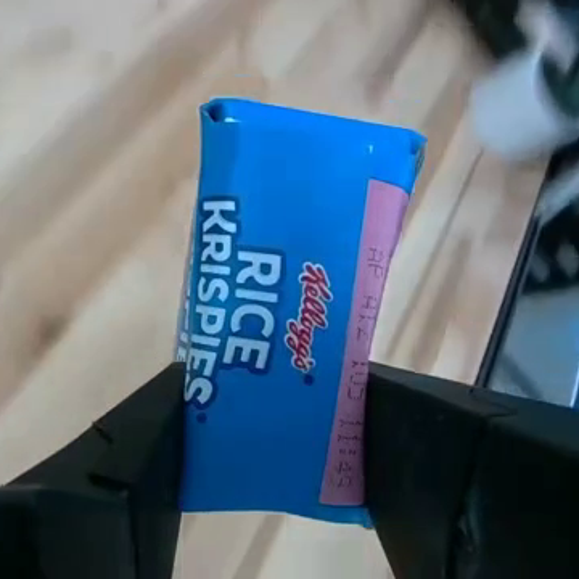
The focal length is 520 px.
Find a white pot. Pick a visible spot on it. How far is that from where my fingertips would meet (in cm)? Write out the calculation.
Where the fingertips would meet: pixel (261, 384), depth ≈ 11.0 cm
White pot: pixel (525, 127), depth ≈ 54.8 cm
Forward = object depth − fingertip depth = 54.8 − 11.0 = 43.8 cm
Right of the fingertips ≈ 32.1 cm
Down from the fingertips ≈ -19.5 cm
Total distance = √(forward² + right² + down²) = √(43.8² + 32.1² + (-19.5)²) = 57.7 cm
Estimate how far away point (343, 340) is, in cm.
8.6
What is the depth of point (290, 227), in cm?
8.5
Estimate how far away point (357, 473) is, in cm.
8.9
